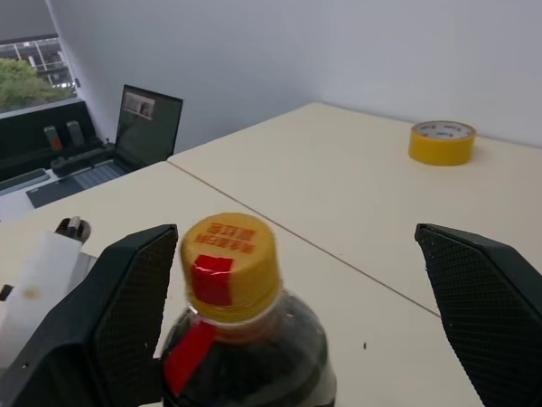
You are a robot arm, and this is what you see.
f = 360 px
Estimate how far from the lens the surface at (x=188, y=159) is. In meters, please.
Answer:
Maybe 0.603m.
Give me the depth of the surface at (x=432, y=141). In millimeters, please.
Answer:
Its depth is about 485mm.
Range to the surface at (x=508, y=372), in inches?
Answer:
2.7in or so.
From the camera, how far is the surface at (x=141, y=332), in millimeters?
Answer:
Estimated at 73mm.
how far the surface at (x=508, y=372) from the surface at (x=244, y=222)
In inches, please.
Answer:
Just about 2.6in.
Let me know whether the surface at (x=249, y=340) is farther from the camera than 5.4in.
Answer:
no
